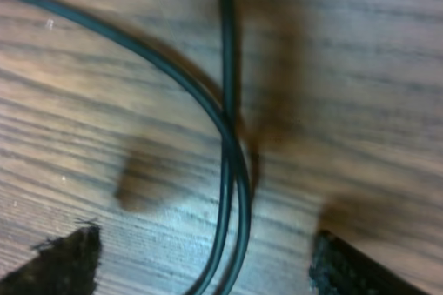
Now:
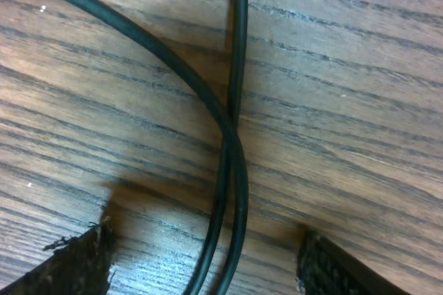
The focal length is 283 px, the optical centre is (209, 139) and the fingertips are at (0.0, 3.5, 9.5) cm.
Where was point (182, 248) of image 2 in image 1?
[198, 231]
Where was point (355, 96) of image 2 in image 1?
[363, 82]
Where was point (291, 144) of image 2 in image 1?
[295, 135]
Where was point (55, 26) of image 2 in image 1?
[62, 38]
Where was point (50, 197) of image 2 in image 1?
[81, 188]
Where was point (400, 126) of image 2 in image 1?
[418, 112]
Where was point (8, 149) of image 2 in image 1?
[43, 149]
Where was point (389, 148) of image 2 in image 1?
[405, 135]
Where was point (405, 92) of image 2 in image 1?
[423, 74]
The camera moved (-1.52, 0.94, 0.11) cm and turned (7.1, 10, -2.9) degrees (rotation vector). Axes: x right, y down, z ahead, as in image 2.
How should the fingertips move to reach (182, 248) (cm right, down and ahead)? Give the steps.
In image 1: (198, 231)
Lens distortion: small
Without the rotation = (198, 231) rotated by (-7.1, -10, 2.9) degrees = (140, 273)
Shift in x = 140 - 182 = -42 px
Pixels from centre = 140 - 209 = -69 px
Depth = (focal length * move right - pixels from centre * move ahead) / shift = (283 * (-1.52) - (-69) * 0.11) / (-42) = (-430.16 - (-7.59)) / (-42) = -422.57 / (-42) = 10.1 cm
Right of the camera = (x - centre x) * depth / focal length = (182 - 209) * 10.1 / 283 = -1.0 cm
Down from the camera = (y - centre y) * depth / focal length = (248 - 139) * 10.1 / 283 = 3.9 cm
Offset = (right, down, depth) - fingertips = (-1.0, 3.9, 10.1) - (0.0, 3.5, 9.5) = (-1.0, 0.4, 0.6) cm
Between the fingers? yes
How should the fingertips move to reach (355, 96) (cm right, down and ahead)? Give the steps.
In image 1: (363, 82)
Lens distortion: small
Without the rotation = (363, 82) rotated by (-7.1, -10, 2.9) degrees = (304, 127)
Shift in x = 304 - 355 = -51 px
Pixels from centre = 304 - 209 = 95 px
Depth = (focal length * move right - pixels from centre * move ahead) / shift = (283 * (-1.52) - 95 * 0.11) / (-51) = (-430.16 - 10.45) / (-51) = -440.61 / (-51) = 8.6 cm
Right of the camera = (x - centre x) * depth / focal length = (355 - 209) * 8.6 / 283 = 4.4 cm
Down from the camera = (y - centre y) * depth / focal length = (96 - 139) * 8.6 / 283 = -1.3 cm
Offset = (right, down, depth) - fingertips = (4.4, -1.3, 8.6) - (0.0, 3.5, 9.5) = (4.4, -4.8, -0.9) cm
Between the fingers? no
